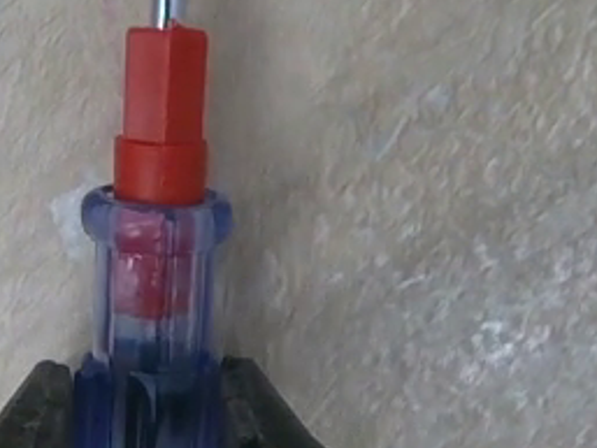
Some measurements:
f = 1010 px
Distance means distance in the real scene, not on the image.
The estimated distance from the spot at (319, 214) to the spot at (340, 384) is 27 mm.
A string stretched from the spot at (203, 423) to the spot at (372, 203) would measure 40 mm.
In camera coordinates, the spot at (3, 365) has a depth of 151 mm.
